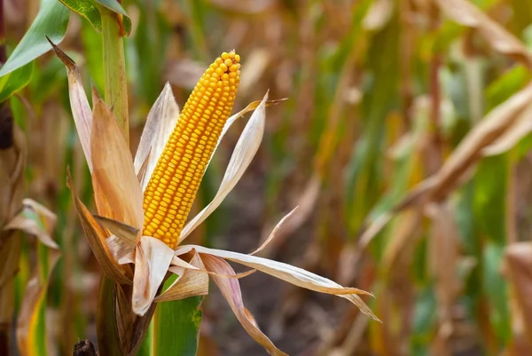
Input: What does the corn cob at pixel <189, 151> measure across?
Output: approximately 3.8 centimetres
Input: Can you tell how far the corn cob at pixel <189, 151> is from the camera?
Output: approximately 85.4 centimetres
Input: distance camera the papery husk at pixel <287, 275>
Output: approximately 86.9 centimetres
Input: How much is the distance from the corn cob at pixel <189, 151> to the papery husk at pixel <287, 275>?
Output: approximately 14.0 centimetres
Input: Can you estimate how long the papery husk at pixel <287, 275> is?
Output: approximately 18.6 centimetres
